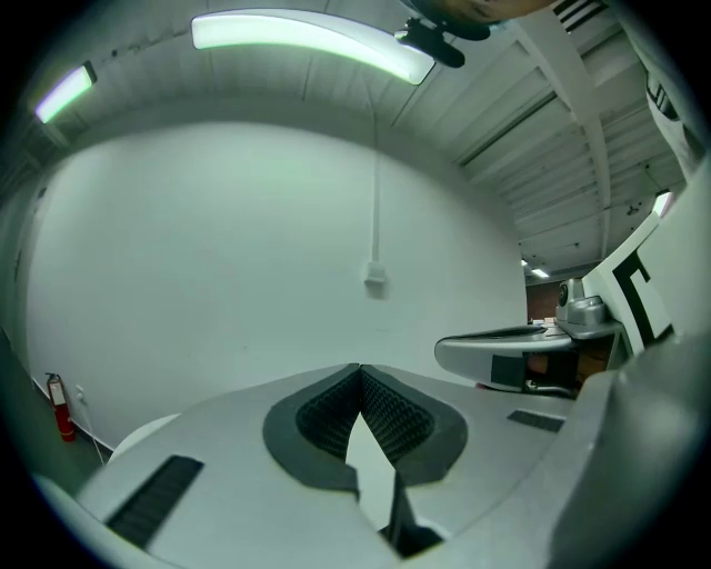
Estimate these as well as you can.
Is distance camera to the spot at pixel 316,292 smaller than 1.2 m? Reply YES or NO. YES.
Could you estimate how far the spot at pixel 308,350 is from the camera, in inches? 25.5 in.
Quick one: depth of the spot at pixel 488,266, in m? 1.194 m.
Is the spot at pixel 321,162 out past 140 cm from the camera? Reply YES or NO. NO.
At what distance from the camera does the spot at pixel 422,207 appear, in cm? 100.1 cm.
